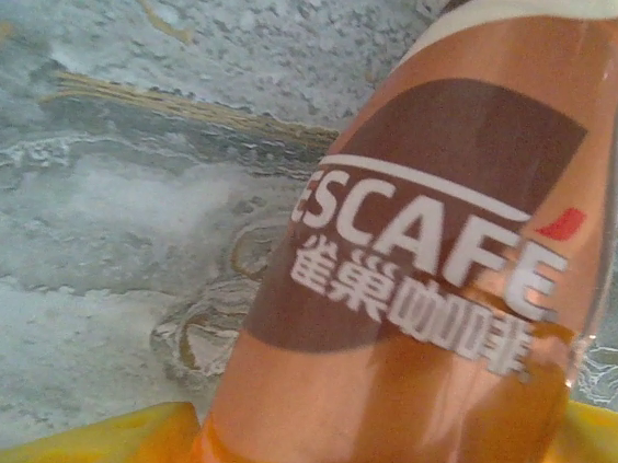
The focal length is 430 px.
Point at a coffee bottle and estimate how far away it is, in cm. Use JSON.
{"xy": [438, 275], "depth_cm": 5.6}
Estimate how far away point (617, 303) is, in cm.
13.0
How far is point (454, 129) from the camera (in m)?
0.061
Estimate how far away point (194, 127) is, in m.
0.097
